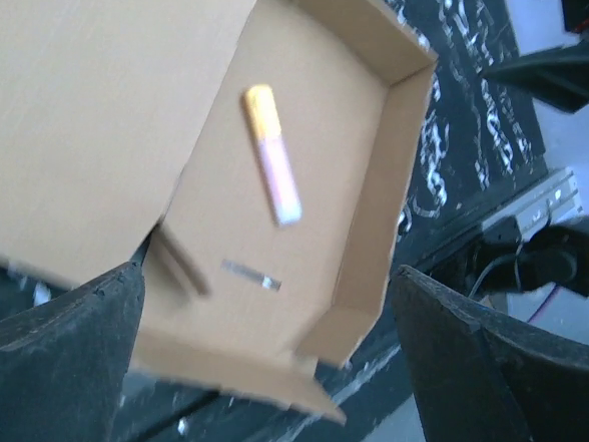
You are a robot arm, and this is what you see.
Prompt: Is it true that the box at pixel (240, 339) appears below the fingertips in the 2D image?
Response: yes

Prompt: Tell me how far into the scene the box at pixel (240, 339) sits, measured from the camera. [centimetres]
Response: 35.1

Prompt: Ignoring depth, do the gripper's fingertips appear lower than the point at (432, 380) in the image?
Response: no

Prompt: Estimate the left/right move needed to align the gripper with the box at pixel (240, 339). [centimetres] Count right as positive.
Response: -2.3

